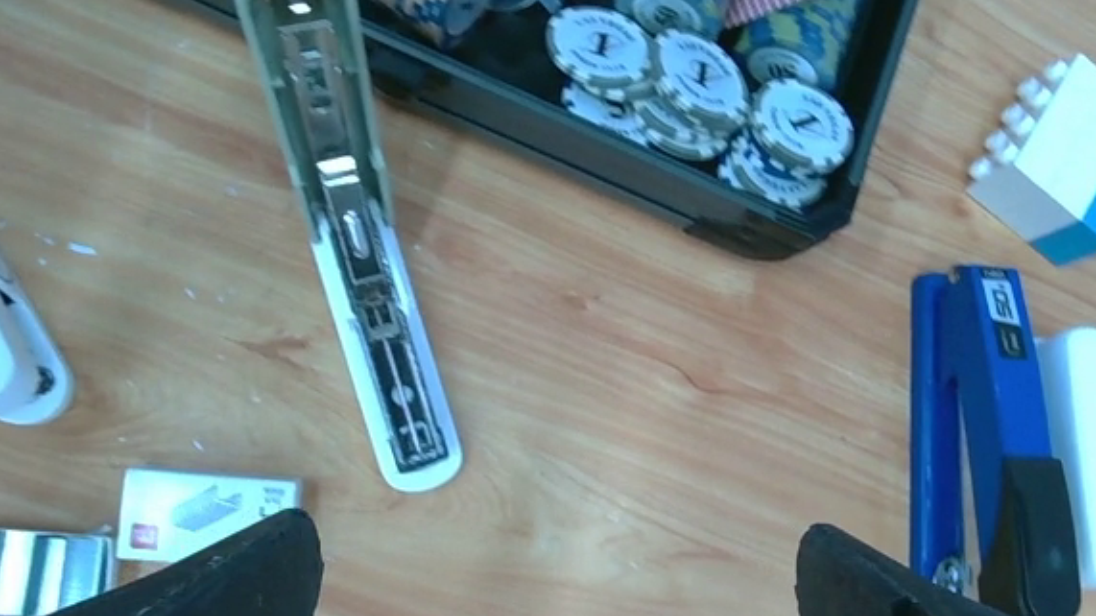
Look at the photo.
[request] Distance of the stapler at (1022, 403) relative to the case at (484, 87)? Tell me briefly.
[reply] Somewhere around 0.227 m.
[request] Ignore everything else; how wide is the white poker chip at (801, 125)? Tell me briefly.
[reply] Approximately 0.039 m.
